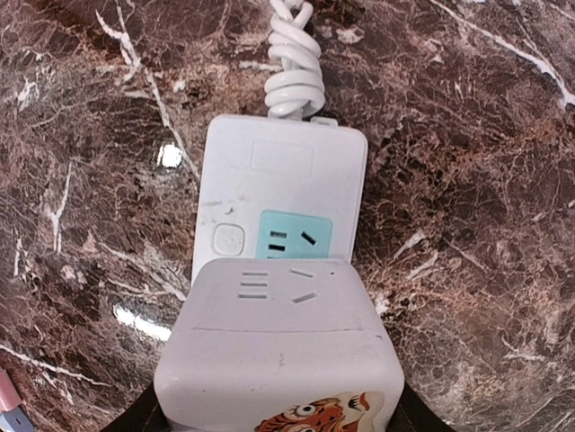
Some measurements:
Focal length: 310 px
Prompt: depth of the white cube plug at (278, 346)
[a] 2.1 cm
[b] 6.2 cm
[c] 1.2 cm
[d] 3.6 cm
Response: [b]

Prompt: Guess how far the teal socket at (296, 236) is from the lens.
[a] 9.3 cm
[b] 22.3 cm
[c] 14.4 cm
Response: [c]

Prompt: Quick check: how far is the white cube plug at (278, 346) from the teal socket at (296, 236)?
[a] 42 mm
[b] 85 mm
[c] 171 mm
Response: [b]

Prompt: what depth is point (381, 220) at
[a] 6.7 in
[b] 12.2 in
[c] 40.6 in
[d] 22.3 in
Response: [a]

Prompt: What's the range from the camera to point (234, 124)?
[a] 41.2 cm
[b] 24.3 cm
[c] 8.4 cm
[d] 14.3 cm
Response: [d]

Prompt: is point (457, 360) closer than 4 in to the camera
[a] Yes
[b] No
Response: [b]

